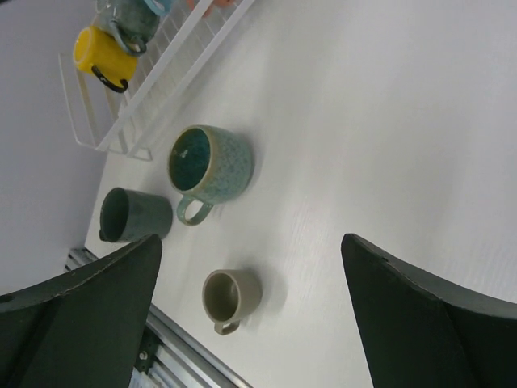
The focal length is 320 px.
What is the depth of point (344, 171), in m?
0.37
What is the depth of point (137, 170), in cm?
64.4
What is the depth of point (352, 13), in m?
0.39
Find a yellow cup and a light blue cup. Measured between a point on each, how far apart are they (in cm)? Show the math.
Yellow cup: pixel (99, 56), depth ≈ 56.1 cm
Light blue cup: pixel (211, 163), depth ≈ 39.1 cm
Difference across the image ≈ 30.8 cm
Depth difference = 56.1 − 39.1 = 17.0 cm
Distance = √(difference across the image² + depth difference²) = √(30.8² + 17.0²) = 35.2 cm
